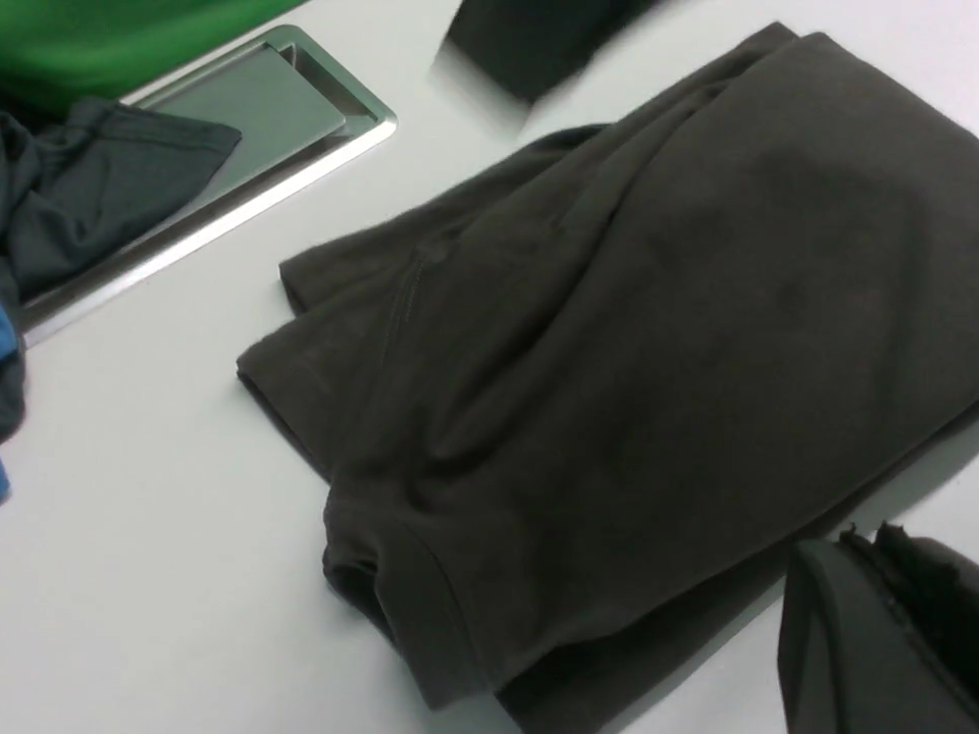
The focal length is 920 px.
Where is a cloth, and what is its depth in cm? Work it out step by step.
Pixel: (609, 365)
Endpoints: (330, 578), (947, 119)
Size in the image = √((947 - 330)² + (578 - 119)²) = 769 px
Actual size ≈ 34.1 cm
Depth = focal length × actual size / size in the image = 920 × 34.1 / 769 = 40.8 cm
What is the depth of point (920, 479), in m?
0.372
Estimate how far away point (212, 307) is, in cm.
44.6
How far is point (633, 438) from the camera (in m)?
0.367
